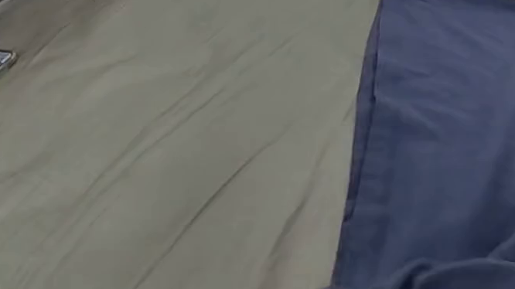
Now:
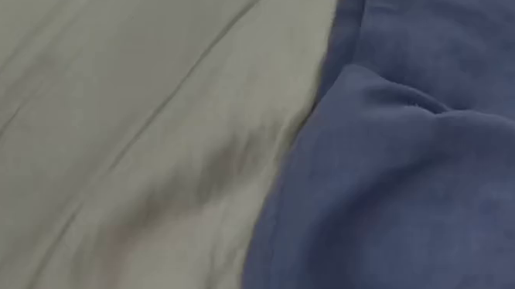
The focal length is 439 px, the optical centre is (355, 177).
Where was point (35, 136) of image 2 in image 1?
[127, 223]
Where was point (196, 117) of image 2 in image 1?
[232, 216]
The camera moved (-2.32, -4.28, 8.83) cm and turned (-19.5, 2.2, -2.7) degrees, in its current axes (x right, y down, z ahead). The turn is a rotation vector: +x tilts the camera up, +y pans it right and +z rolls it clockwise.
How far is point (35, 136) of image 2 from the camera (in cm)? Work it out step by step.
Match in image 1: (127, 223)
Lens distortion: too large to triangulate
Estimated depth ≈ 13.5 cm
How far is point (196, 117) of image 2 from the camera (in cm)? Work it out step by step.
Match in image 1: (232, 216)
Lens distortion: too large to triangulate
Estimated depth ≈ 14.8 cm
